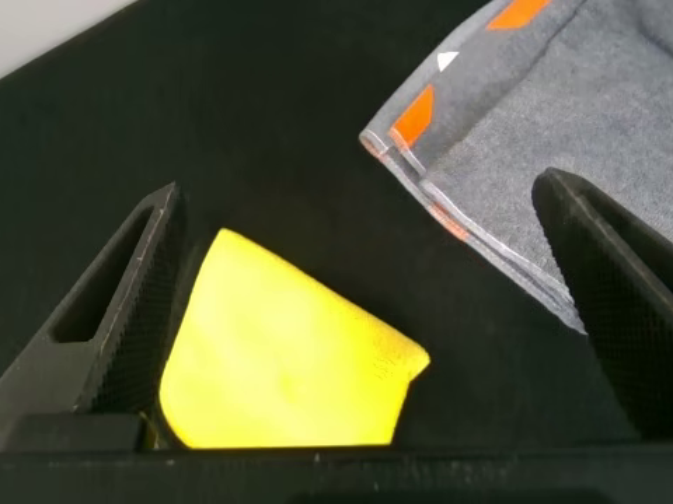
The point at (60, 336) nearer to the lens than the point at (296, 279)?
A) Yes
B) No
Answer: A
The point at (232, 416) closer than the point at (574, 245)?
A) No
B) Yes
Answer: A
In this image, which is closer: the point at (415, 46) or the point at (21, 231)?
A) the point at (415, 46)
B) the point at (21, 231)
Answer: B
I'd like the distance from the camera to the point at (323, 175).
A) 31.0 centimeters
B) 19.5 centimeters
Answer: A
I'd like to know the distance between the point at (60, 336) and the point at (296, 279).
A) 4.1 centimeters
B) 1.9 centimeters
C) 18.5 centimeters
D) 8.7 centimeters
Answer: C
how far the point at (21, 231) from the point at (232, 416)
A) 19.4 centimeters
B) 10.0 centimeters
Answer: A
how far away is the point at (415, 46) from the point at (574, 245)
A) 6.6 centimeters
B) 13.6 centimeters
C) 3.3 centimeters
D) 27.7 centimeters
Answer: D
